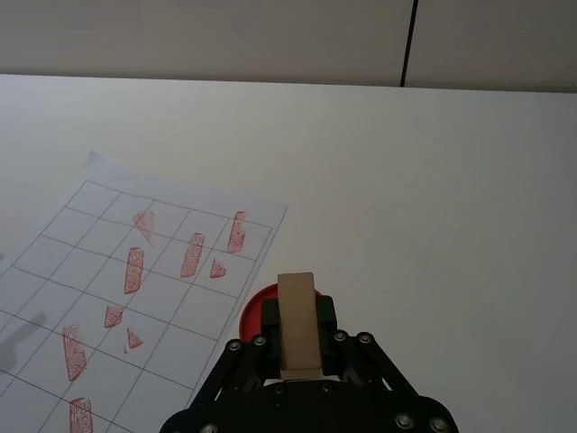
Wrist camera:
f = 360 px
Distance of the point at (296, 123) from the lens?
1) 37 cm
2) 61 cm
3) 23 cm
4) 14 cm

1

How far back from the lens is the point at (345, 310)?
1) 8 cm
2) 14 cm
3) 25 cm
4) 44 cm

3

Say the depth of the point at (81, 415).
1) 43 cm
2) 11 cm
3) 22 cm

3

how far away is the point at (30, 197) from the camera in this shot
1) 18 cm
2) 34 cm

2

